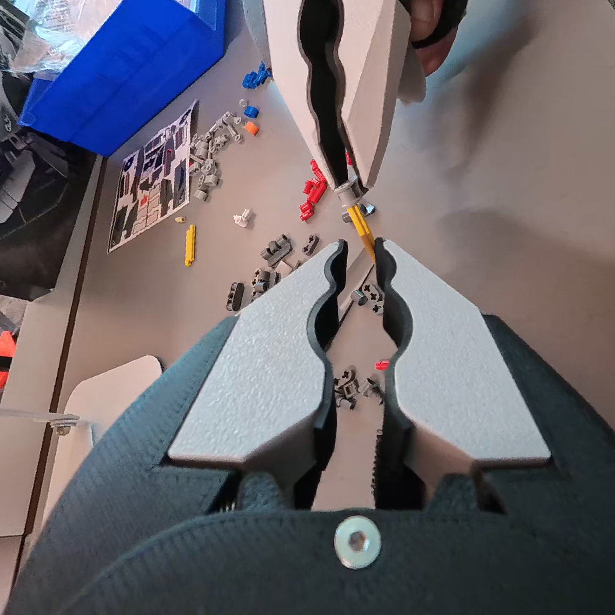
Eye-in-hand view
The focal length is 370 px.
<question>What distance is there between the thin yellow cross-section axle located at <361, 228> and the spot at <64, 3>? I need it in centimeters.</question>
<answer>around 57.9 cm</answer>
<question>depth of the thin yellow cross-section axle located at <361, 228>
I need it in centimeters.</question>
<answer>around 14.7 cm</answer>
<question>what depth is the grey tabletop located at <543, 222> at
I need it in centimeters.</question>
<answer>around 16.9 cm</answer>
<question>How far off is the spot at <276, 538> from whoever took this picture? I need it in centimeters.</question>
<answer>around 5.3 cm</answer>
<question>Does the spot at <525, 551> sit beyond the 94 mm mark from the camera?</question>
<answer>no</answer>
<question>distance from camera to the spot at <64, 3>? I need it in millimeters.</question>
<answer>around 488 mm</answer>
